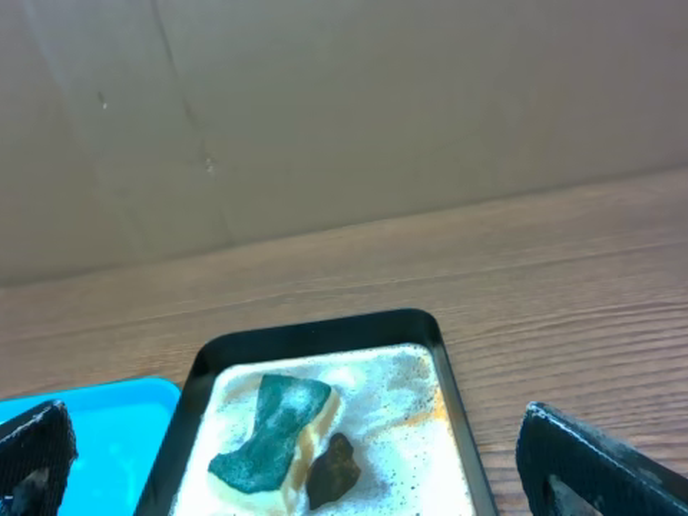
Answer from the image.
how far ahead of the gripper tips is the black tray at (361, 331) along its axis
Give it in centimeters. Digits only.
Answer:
23.8
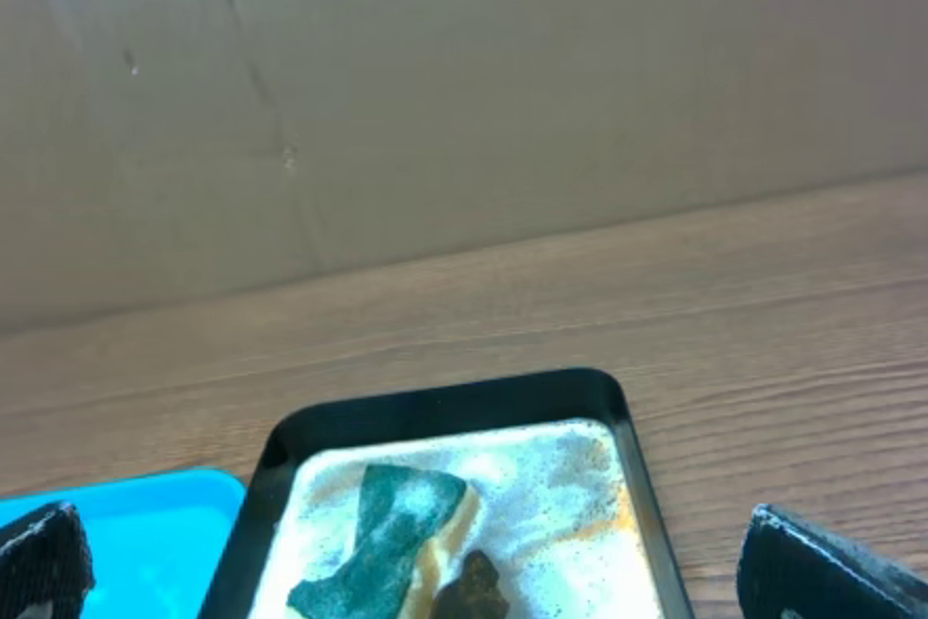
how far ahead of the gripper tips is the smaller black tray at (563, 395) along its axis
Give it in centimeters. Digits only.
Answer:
23.8
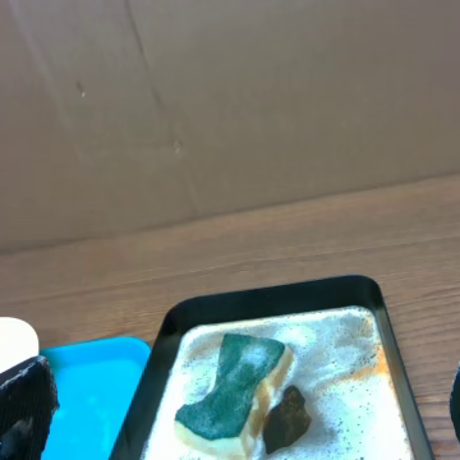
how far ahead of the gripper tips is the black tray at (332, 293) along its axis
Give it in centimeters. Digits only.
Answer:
23.7
